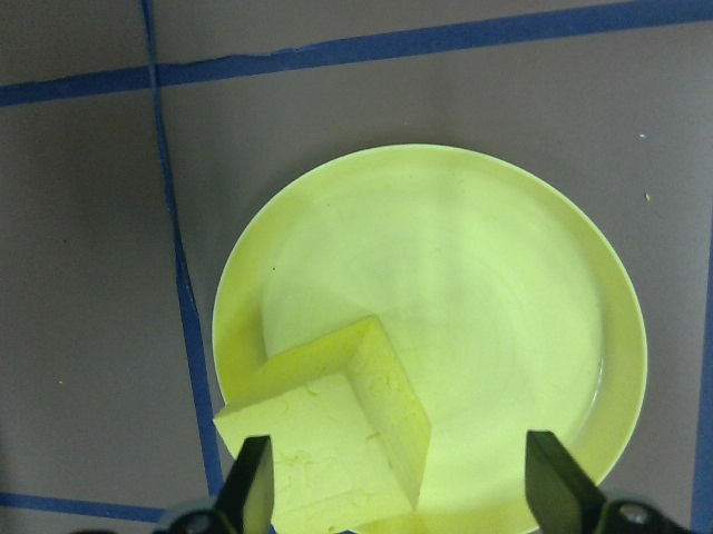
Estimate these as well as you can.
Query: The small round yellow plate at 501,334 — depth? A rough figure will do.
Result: Around 0.23 metres
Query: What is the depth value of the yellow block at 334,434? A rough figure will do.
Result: Around 0.18 metres
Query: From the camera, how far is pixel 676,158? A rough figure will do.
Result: Around 0.20 metres
